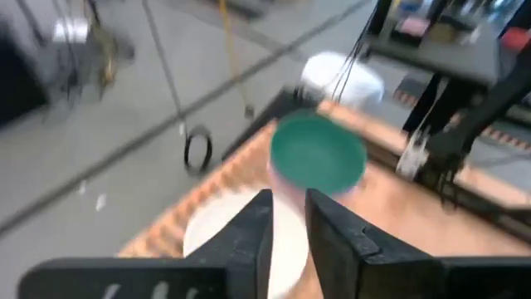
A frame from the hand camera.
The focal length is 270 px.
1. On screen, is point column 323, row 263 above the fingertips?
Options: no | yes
no
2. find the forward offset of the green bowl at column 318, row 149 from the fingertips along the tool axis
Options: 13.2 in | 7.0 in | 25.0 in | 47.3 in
13.2 in
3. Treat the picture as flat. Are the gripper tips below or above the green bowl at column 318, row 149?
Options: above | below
below
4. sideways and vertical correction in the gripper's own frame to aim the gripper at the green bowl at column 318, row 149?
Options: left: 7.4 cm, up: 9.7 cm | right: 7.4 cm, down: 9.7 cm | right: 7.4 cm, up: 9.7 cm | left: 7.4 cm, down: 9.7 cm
right: 7.4 cm, down: 9.7 cm
